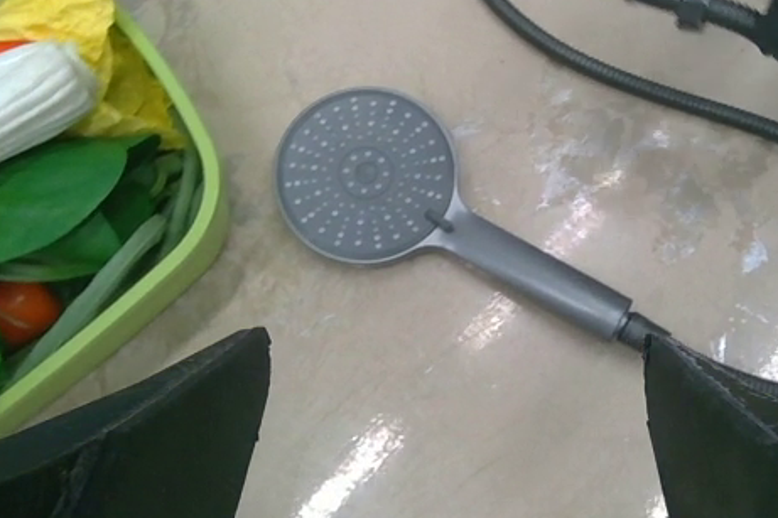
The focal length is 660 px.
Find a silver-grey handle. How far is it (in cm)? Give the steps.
Location: (535, 274)
Endpoints: (443, 224), (624, 323)
Span in pixels = √((624 − 443)² + (323 − 224)²) = 206 px
Actual span ≈ 12.6 cm
Distance = focal length × actual span ÷ span in pixels = 660 × 12.6 ÷ 206 = 40.4 cm
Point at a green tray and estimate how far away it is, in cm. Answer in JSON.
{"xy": [164, 282], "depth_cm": 36.7}
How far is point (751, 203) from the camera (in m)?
0.44
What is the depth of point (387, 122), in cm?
43.3
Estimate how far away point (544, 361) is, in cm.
41.8
